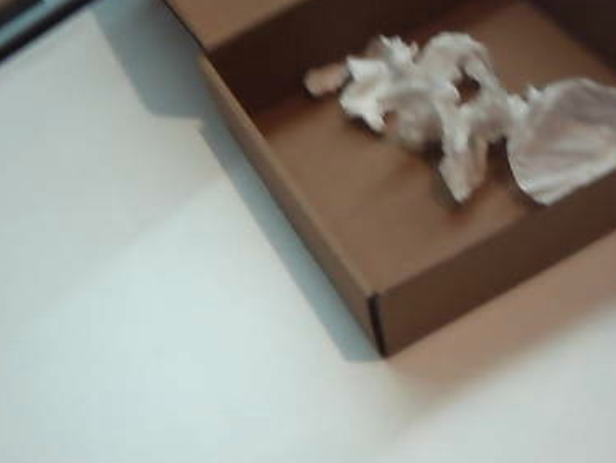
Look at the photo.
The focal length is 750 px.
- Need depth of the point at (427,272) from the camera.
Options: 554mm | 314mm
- 314mm
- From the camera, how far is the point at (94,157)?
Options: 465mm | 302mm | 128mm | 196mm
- 465mm
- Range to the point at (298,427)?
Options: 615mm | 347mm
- 347mm
